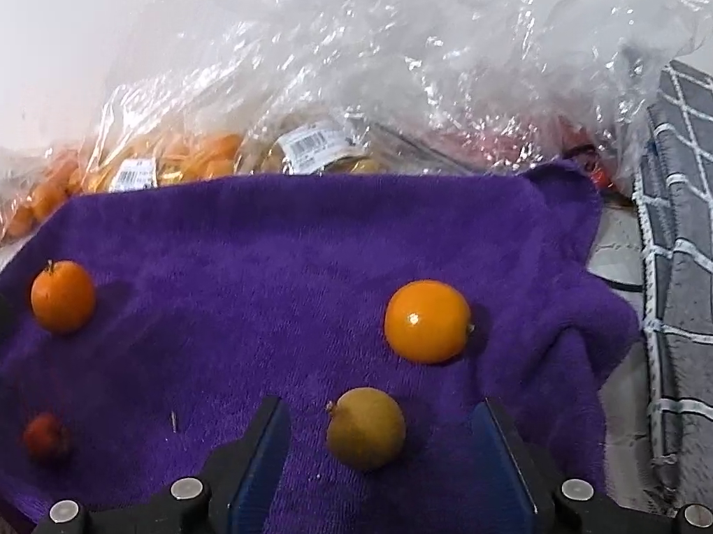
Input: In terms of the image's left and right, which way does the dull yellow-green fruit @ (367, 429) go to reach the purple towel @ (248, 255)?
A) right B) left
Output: B)
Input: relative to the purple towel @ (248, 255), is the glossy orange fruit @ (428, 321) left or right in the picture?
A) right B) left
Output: A)
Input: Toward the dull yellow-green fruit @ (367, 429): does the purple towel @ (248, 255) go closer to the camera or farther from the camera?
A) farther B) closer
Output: B)
